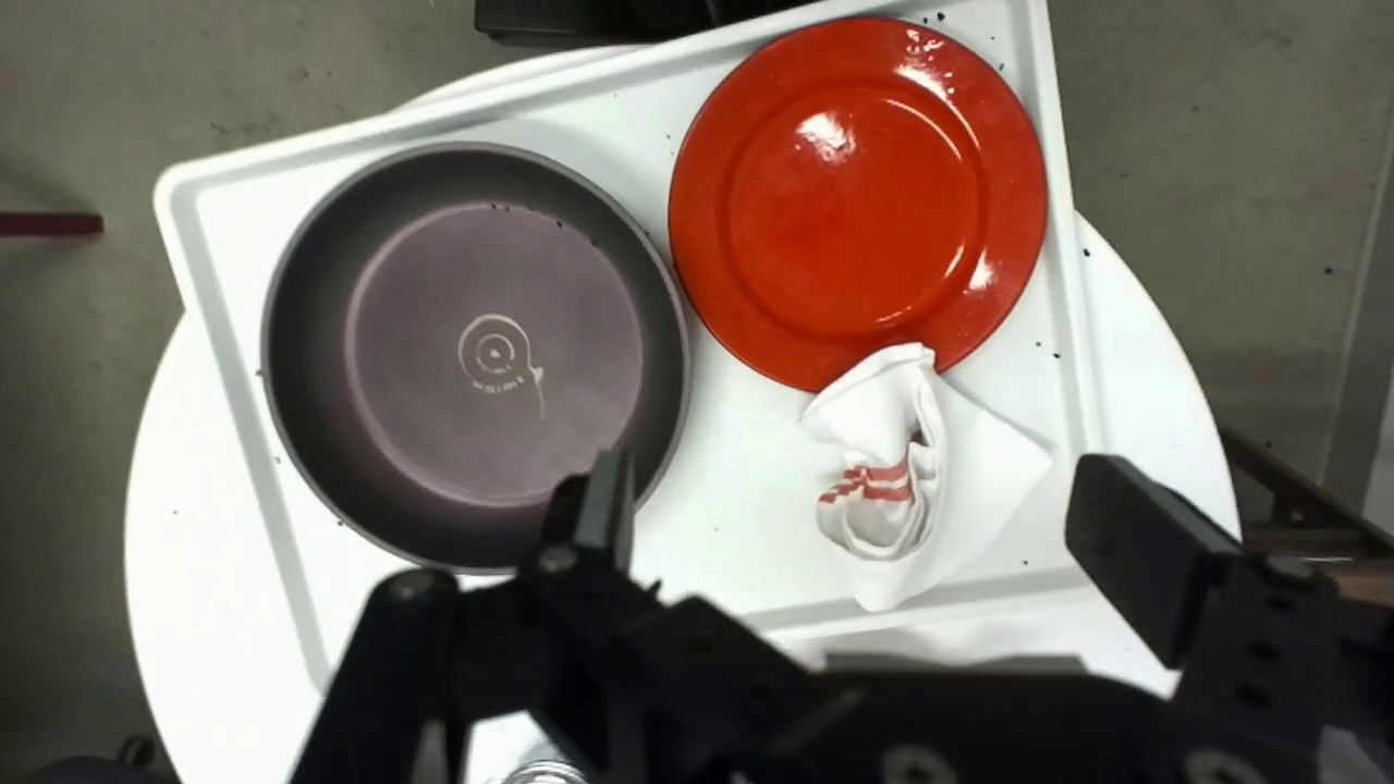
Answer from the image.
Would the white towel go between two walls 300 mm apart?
yes
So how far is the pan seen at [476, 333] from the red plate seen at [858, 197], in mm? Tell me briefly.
Approximately 298 mm.
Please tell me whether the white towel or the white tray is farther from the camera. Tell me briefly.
The white tray.
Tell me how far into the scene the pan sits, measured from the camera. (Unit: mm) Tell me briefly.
It's about 607 mm away.
